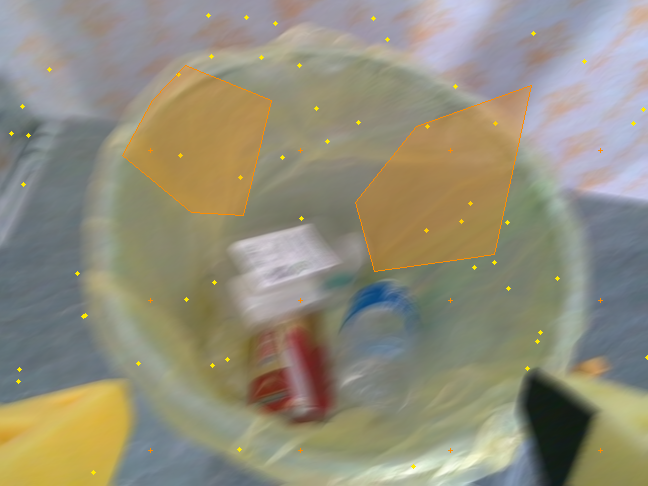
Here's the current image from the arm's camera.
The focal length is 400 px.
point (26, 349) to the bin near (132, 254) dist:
314 mm.
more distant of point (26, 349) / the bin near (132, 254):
Point (26, 349).
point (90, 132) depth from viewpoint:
552 mm.
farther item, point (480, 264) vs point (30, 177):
Point (30, 177).
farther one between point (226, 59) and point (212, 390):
Point (226, 59).
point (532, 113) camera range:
519 mm.
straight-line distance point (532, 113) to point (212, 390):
532 mm.
